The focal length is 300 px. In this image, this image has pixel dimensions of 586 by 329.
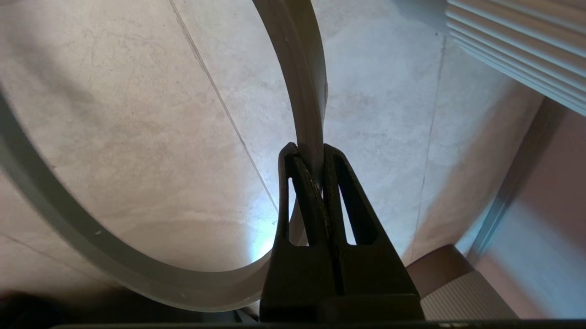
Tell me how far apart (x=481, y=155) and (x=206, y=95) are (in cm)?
61.4

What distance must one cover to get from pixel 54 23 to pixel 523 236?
1083 mm

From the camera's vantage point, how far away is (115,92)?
0.992ft

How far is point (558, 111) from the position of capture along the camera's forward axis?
57.5 cm

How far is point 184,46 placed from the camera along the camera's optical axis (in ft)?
0.97

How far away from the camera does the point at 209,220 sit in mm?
477

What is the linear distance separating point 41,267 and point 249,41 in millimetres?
424

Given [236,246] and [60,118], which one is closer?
[60,118]

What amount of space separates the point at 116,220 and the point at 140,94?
0.641 feet

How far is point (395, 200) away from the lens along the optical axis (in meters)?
0.65

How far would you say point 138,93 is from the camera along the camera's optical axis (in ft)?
1.02

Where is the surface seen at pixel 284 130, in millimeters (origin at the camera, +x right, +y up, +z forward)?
(-12, 50, 413)

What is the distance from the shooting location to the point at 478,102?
1.732 feet

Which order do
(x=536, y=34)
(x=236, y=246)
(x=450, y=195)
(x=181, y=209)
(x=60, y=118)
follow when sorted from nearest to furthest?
(x=536, y=34) → (x=60, y=118) → (x=181, y=209) → (x=236, y=246) → (x=450, y=195)

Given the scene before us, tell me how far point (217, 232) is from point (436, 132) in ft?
1.42

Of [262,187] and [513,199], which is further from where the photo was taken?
[513,199]

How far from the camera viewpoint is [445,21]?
0.26 meters

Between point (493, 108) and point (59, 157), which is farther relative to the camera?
point (493, 108)

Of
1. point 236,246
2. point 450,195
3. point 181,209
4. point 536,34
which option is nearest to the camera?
point 536,34

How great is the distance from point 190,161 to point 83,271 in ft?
0.84

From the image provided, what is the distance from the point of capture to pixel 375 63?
392 millimetres

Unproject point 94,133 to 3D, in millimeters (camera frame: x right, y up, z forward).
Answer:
(-218, 37, 322)

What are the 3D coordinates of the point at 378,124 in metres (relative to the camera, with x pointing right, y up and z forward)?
(0.137, 0.068, 0.472)
